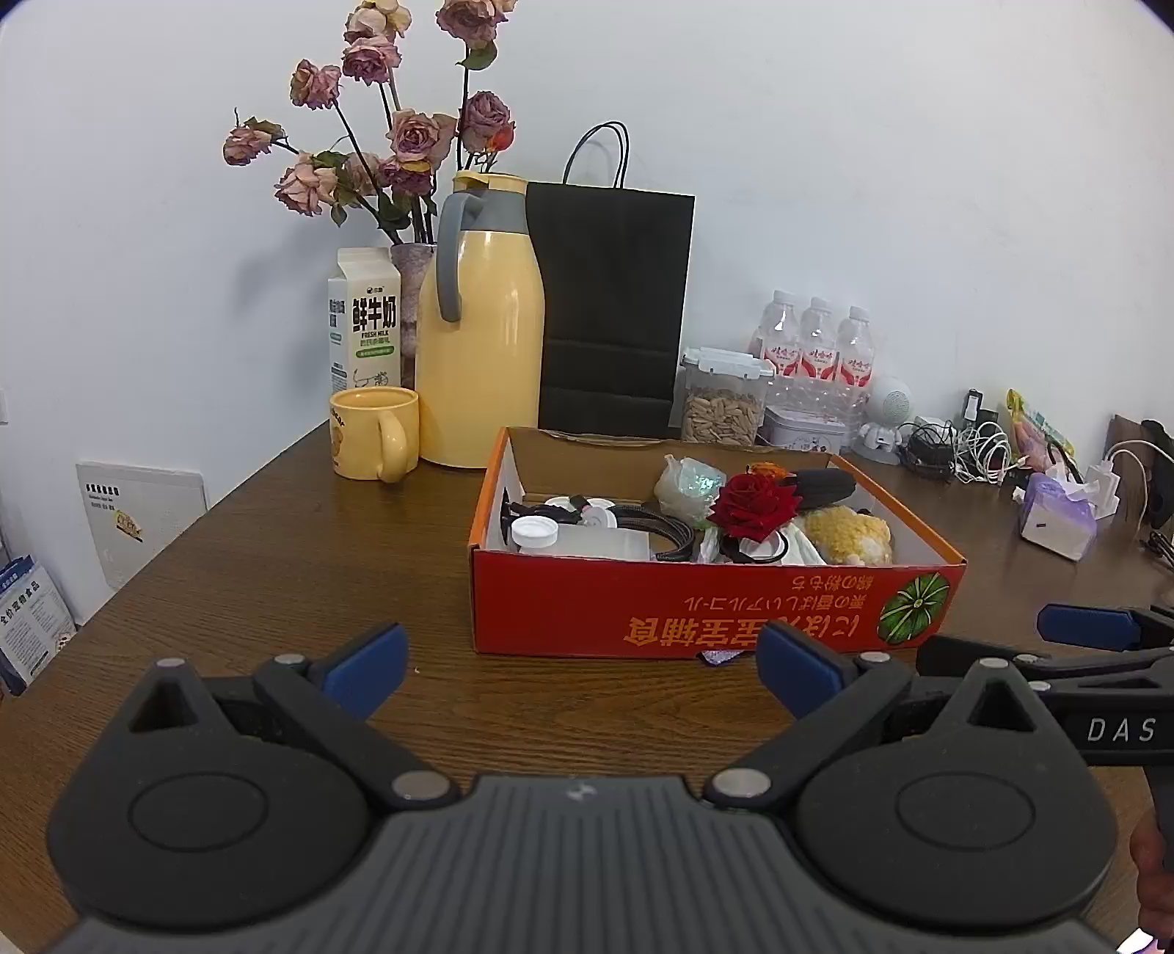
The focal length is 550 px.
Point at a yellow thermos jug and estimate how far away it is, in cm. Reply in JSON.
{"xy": [483, 306], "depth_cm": 50.9}
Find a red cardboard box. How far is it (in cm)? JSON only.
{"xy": [532, 604], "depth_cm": 28.6}
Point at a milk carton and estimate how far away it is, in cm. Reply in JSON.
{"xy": [365, 282], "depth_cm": 56.7}
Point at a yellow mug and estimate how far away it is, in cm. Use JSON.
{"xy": [373, 422], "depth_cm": 49.6}
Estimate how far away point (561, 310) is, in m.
0.655
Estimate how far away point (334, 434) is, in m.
0.511
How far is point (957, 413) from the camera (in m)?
0.797
